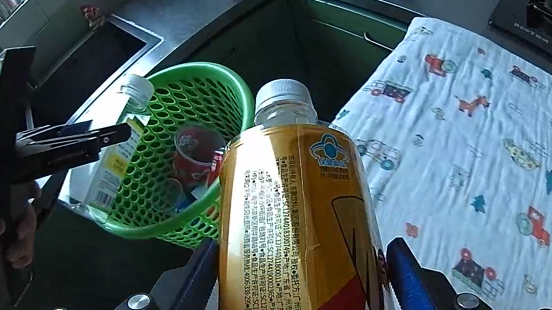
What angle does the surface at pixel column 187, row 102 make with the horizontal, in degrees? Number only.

84

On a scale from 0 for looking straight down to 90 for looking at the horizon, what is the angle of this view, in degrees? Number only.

36

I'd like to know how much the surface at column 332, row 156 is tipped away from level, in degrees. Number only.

36

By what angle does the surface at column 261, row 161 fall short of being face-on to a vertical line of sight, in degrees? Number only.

9

